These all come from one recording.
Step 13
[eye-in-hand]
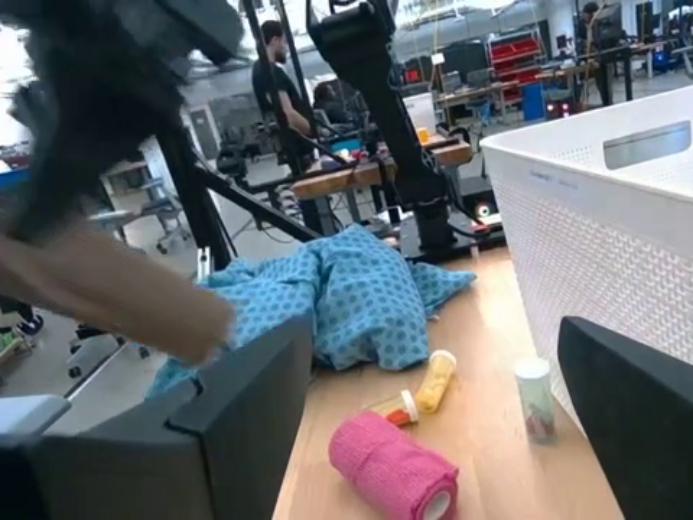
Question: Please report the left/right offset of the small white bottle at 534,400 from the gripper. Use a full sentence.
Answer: The side offset from the fingertips to the small white bottle at 534,400 works out to 0.088 m to the right.

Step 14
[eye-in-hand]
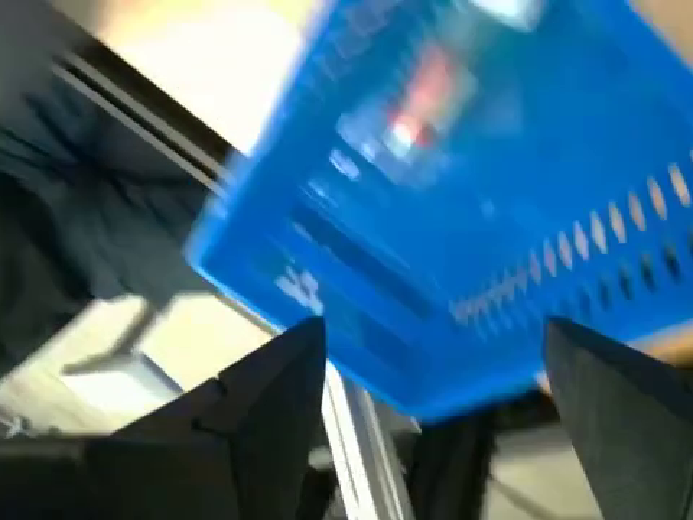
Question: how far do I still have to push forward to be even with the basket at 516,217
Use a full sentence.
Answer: Projected onto the approach axis, the distance from the fingertips to the basket at 516,217 comes to 0.075 m.

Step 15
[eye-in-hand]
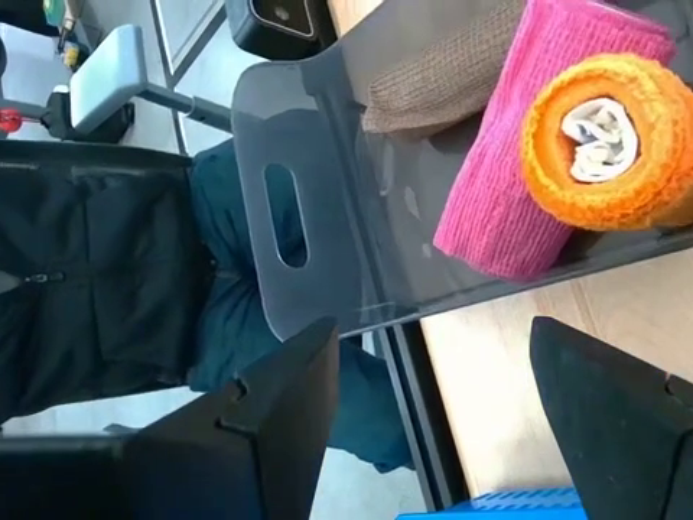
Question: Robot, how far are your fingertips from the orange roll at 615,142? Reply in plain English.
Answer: Straight-line range from the fingertips to the orange roll at 615,142: 0.057 m.

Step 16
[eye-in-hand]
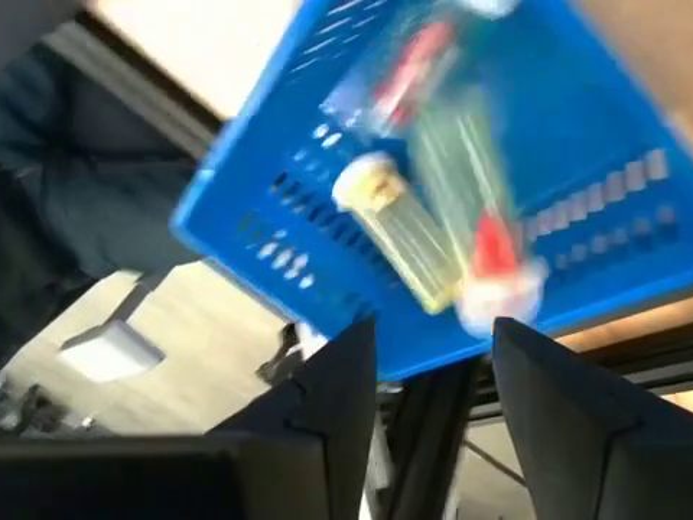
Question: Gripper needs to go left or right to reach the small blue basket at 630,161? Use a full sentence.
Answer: To center on the small blue basket at 630,161, the arm must translate right.

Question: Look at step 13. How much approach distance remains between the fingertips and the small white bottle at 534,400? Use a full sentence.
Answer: The gripper's remaining advance to be level with the small white bottle at 534,400 is 0.185 m.

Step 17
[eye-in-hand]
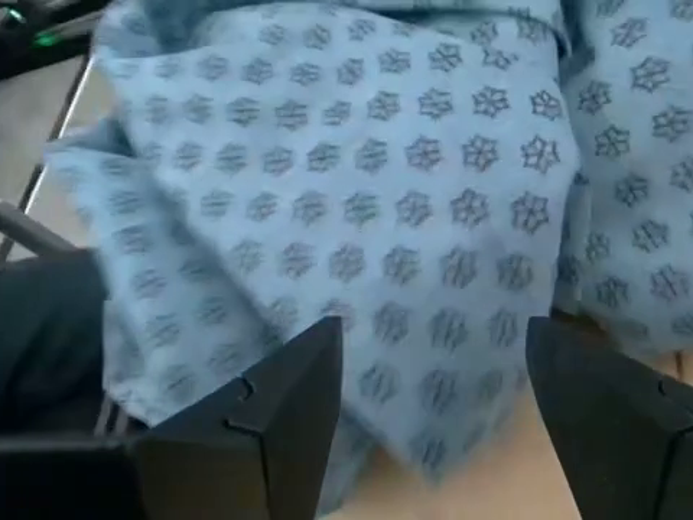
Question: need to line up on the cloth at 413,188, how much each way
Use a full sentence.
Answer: To point right at the cloth at 413,188, I need to shift 0.006 m to the left and 0.029 m up.

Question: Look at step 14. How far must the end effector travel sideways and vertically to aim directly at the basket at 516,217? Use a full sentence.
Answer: The sideways and vertical offset from the gripper's axis to the basket at 516,217 is 0.034 m to the right and 0.008 m up.

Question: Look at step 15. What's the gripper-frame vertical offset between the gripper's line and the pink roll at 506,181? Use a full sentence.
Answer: In the wrist camera image, the vertical offset of the pink roll at 506,181 from the gripper's pointing line is 0.023 m up.

